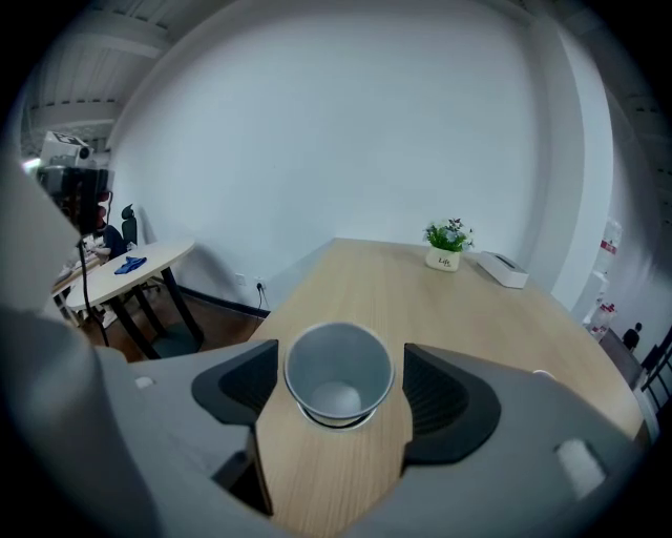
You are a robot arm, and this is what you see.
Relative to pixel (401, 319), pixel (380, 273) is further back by 18 centimeters.
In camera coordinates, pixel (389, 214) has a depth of 75 centimeters.
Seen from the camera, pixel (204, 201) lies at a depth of 92 centimeters.
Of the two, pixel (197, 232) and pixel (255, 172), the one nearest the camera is pixel (255, 172).
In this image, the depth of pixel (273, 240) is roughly 94 centimeters.
